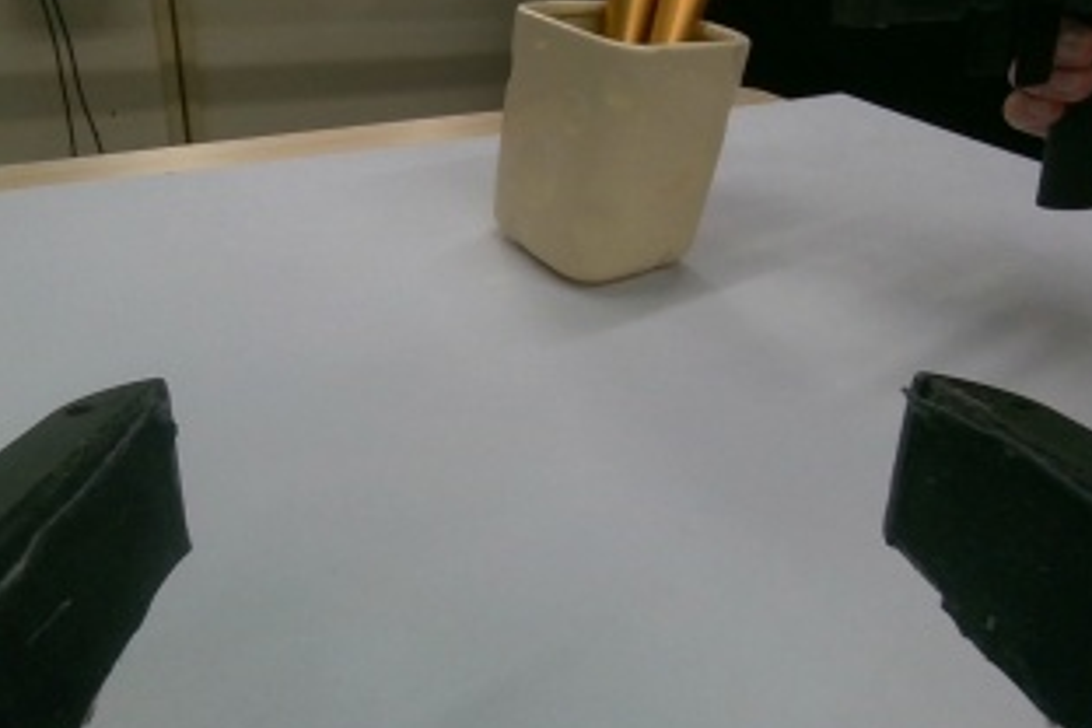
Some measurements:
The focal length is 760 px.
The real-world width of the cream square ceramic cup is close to 3.7 inches.
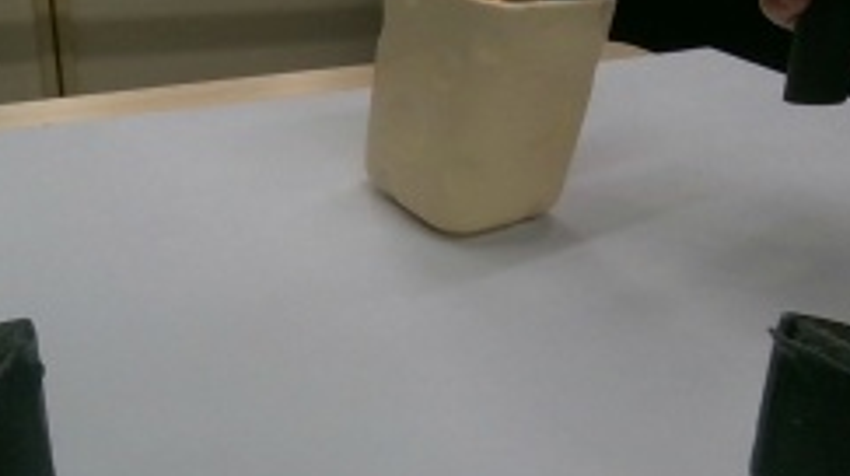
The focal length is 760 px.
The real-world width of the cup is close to 3.7 inches.
